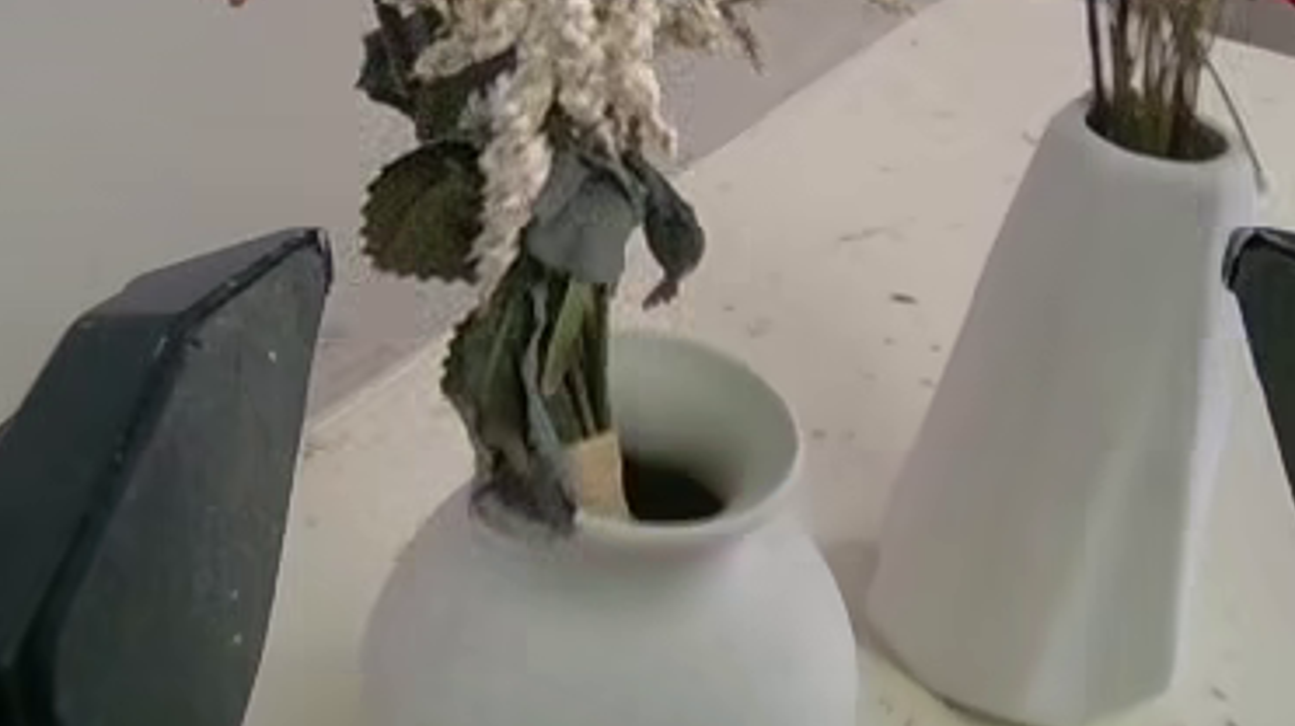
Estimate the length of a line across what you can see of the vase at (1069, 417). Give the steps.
Real size: about 6.0 cm
Edges: (939, 384), (1216, 456)
Size in pixels = sqrt((1216 - 939)^2 + (456 - 384)^2) = 286 px
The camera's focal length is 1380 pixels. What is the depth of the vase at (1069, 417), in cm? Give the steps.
Depth = focal length * real size / size in pixels = 1380 * 6.0 / 286 = 29.0 cm
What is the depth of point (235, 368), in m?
0.084
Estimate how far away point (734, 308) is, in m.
0.471
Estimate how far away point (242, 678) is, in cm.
8.5
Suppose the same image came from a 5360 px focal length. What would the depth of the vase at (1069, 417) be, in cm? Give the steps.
Depth = focal length * real size / size in pixels = 5360 * 6.0 / 286 = 112.4 cm
